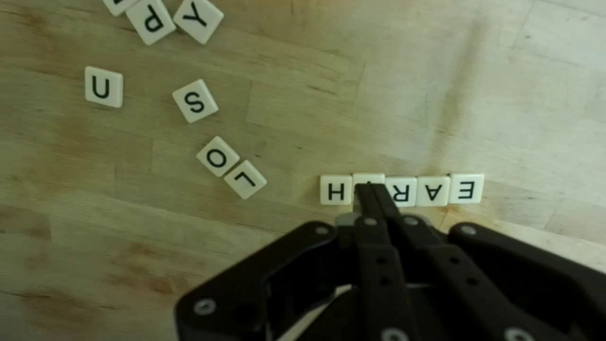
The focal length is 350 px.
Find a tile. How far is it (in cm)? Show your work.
Pixel: (218, 157)
Opposite edges: (206, 145), (229, 168)
Span in the image = √((229 − 206)² + (168 − 145)²) = 33 px
Real span ≈ 1.9 cm
Depth = focal length × real span ÷ span in the image = 350 × 1.9 ÷ 33 = 20.2 cm
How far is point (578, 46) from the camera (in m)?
0.17
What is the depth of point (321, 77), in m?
0.18
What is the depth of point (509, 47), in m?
0.17
